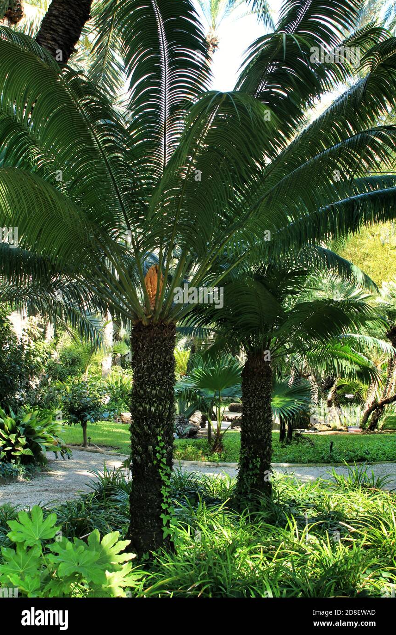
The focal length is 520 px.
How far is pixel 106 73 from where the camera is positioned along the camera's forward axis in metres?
9.64

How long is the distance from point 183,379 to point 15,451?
462cm

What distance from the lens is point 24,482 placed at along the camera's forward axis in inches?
357

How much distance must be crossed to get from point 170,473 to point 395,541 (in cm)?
229

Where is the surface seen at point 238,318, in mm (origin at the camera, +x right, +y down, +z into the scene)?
(547, 19, 7078)

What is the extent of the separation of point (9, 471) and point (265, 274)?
5.56 m

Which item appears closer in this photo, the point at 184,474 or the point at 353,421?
the point at 184,474

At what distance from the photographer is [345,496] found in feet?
22.7

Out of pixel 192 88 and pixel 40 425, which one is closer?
pixel 192 88

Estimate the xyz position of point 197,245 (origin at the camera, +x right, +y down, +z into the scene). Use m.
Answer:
(-0.01, -0.72, 5.23)

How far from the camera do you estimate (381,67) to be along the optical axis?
453cm

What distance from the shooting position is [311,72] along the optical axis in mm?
5148

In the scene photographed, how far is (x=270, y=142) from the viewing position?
17.3 feet

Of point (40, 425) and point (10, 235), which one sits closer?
point (10, 235)

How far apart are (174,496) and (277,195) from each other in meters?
4.32

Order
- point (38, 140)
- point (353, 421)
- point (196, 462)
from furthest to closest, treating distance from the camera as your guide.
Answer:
point (353, 421) → point (196, 462) → point (38, 140)

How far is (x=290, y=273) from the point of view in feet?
25.1

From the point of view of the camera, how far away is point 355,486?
24.4ft

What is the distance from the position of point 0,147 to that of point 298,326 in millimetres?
4314

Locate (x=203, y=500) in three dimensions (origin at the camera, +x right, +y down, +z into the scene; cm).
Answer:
(7, 243, 689)

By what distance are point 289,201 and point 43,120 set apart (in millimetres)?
2489

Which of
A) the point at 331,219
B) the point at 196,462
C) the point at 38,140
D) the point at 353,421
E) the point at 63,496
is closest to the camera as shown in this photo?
the point at 38,140

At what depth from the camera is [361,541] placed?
501cm
